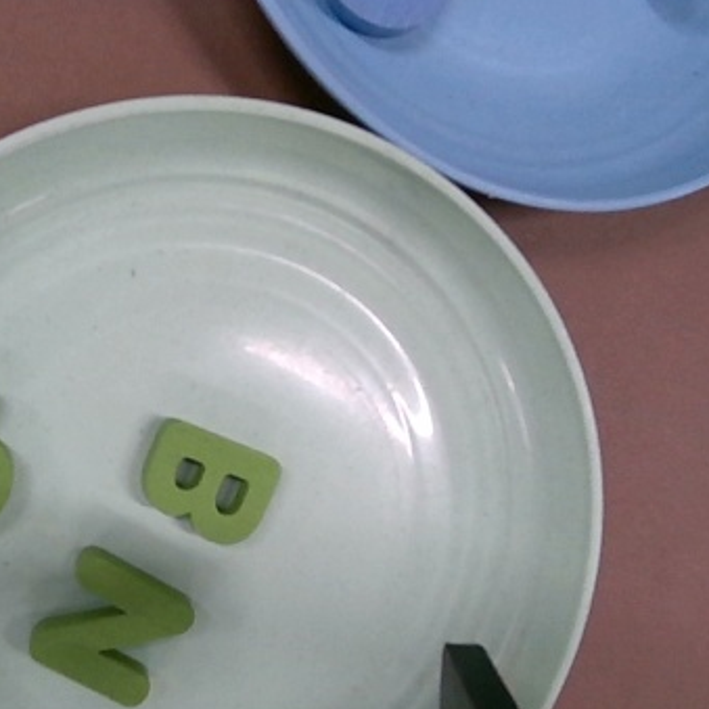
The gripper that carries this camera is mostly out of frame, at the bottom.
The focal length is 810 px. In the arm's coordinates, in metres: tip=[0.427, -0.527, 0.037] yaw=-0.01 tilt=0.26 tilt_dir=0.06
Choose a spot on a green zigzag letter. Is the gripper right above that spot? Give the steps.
Green zigzag letter: at (78, 647)
Spot straight below the gripper: (178, 626)
Error right in the image ≈ -0.024 m
Error up in the image ≈ -0.003 m
Image right, in the arm's axes = (cos(yaw), sin(yaw)) = (cos(-0.01), sin(-0.01)) = (1.000, -0.010)
Image up, in the arm's axes = (-sin(yaw), cos(yaw)) = (0.010, 1.000)
Move = error right × image right + error up × image up = -0.024 × (1.000, -0.010) + (-0.003) × (0.010, 1.000) = (-0.024, -0.003) m
Goal = tip + move = (0.427, -0.527) + (-0.024, -0.003) = (0.403, -0.530) m
Distance to move = √((-0.024)² + (-0.003)²) = 0.024 m
Lined up (within 0.02 m)? 0.024 ≥ 0.02, so no
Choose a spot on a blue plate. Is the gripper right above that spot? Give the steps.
Blue plate: at (557, 88)
Spot straight below the gripper: (178, 626)
Error right in the image ≈ 0.108 m
Error up in the image ≈ 0.134 m
Image right, in the arm's axes = (cos(yaw), sin(yaw)) = (cos(-0.01), sin(-0.01)) = (1.000, -0.010)
Image up, in the arm's axes = (-sin(yaw), cos(yaw)) = (0.010, 1.000)
Move = error right × image right + error up × image up = 0.108 × (1.000, -0.010) + 0.134 × (0.010, 1.000) = (0.109, 0.133) m
Goal = tip + move = (0.427, -0.527) + (0.109, 0.133) = (0.536, -0.394) m
Distance to move = √(0.109² + 0.133²) = 0.172 m
Lined up (within 0.02 m)? 0.172 ≥ 0.02, so no
